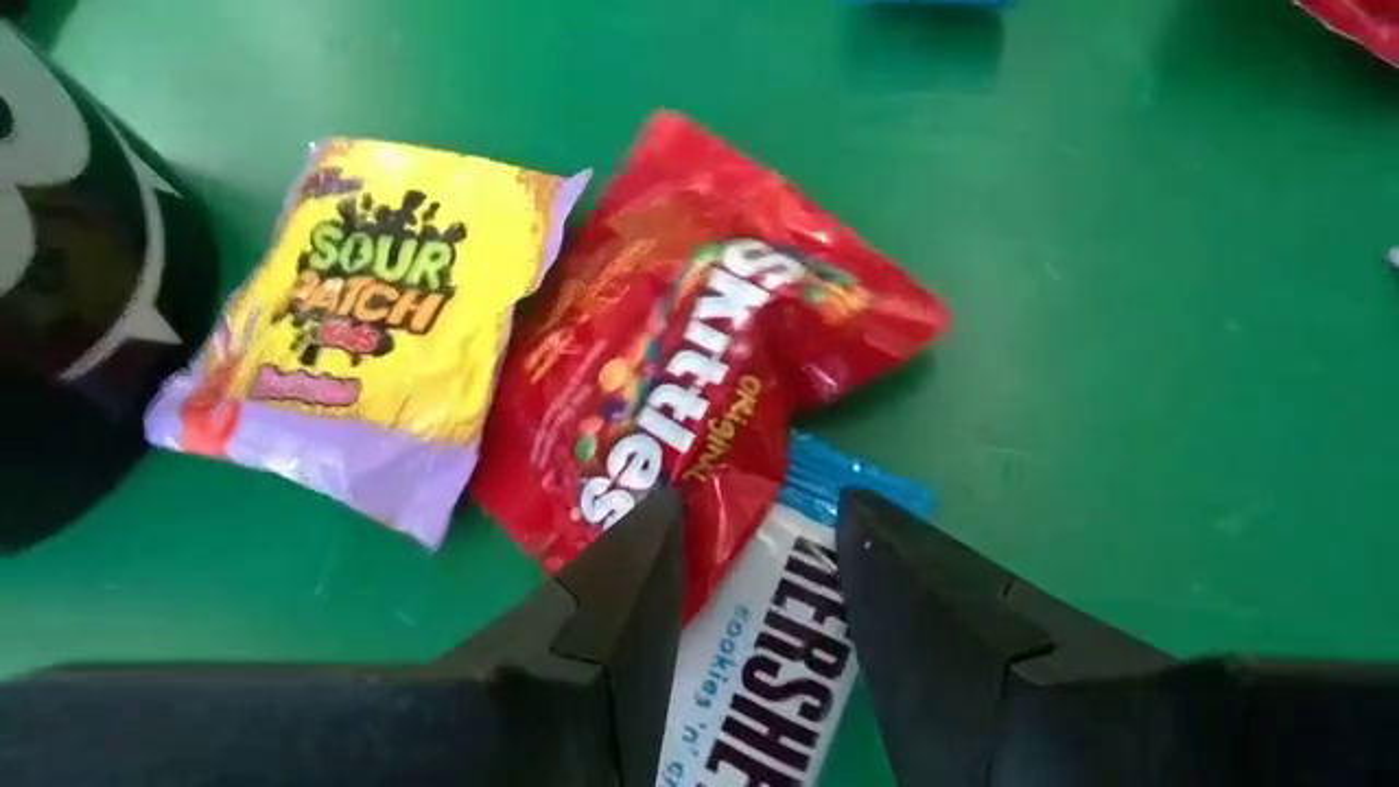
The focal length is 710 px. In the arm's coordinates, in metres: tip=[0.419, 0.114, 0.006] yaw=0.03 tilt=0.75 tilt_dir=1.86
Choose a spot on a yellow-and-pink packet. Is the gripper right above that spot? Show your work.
Yellow-and-pink packet: at (372, 307)
Where the gripper would land: (777, 532)
Gap right in the picture ~ -0.080 m
Gap up in the picture ~ 0.048 m
Picture right, in the arm's axes = (cos(yaw), sin(yaw)) = (cos(0.03), sin(0.03)) = (1.000, 0.030)
Picture up, in the arm's axes = (-sin(yaw), cos(yaw)) = (-0.030, 1.000)
Move = gap right * picture right + gap up * picture up = -0.080 * (1.000, 0.030) + 0.048 * (-0.030, 1.000) = (-0.081, 0.046) m
Goal = tip + move = (0.419, 0.114) + (-0.081, 0.046) = (0.338, 0.160) m
Distance to move = sqrt((-0.081)**2 + 0.046**2) = 0.093 m
Lined up (within 0.02 m)? 0.093 >= 0.02, so no
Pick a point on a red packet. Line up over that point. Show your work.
Red packet: at (678, 374)
Where the gripper would land: (777, 532)
Gap right in the picture ~ -0.014 m
Gap up in the picture ~ 0.025 m
Picture right, in the arm's axes = (cos(yaw), sin(yaw)) = (cos(0.03), sin(0.03)) = (1.000, 0.030)
Picture up, in the arm's axes = (-sin(yaw), cos(yaw)) = (-0.030, 1.000)
Move = gap right * picture right + gap up * picture up = -0.014 * (1.000, 0.030) + 0.025 * (-0.030, 1.000) = (-0.015, 0.025) m
Goal = tip + move = (0.419, 0.114) + (-0.015, 0.025) = (0.404, 0.139) m
Distance to move = sqrt((-0.015)**2 + 0.025**2) = 0.029 m
Lined up before moving (within 0.02 m)? 0.029 >= 0.02, so no
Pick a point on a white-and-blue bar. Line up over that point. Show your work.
White-and-blue bar: at (755, 654)
Where the gripper would land: (777, 532)
Gap right in the picture ~ -0.005 m
Gap up in the picture ~ -0.019 m
Picture right, in the arm's axes = (cos(yaw), sin(yaw)) = (cos(0.03), sin(0.03)) = (1.000, 0.030)
Picture up, in the arm's axes = (-sin(yaw), cos(yaw)) = (-0.030, 1.000)
Move = gap right * picture right + gap up * picture up = -0.005 * (1.000, 0.030) + (-0.019) * (-0.030, 1.000) = (-0.004, -0.019) m
Goal = tip + move = (0.419, 0.114) + (-0.004, -0.019) = (0.415, 0.095) m
Distance to move = sqrt((-0.004)**2 + (-0.019)**2) = 0.019 m
Lined up before moving (within 0.02 m)? 0.019 < 0.02, so yes
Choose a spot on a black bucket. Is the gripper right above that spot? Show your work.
Black bucket: at (66, 307)
Where the gripper would land: (777, 532)
Gap right in the picture ~ -0.123 m
Gap up in the picture ~ 0.041 m
Picture right, in the arm's axes = (cos(yaw), sin(yaw)) = (cos(0.03), sin(0.03)) = (1.000, 0.030)
Picture up, in the arm's axes = (-sin(yaw), cos(yaw)) = (-0.030, 1.000)
Move = gap right * picture right + gap up * picture up = -0.123 * (1.000, 0.030) + 0.041 * (-0.030, 1.000) = (-0.124, 0.037) m
Goal = tip + move = (0.419, 0.114) + (-0.124, 0.037) = (0.295, 0.151) m
Distance to move = sqrt((-0.124)**2 + 0.037**2) = 0.129 m
Lined up (within 0.02 m)? 0.129 >= 0.02, so no
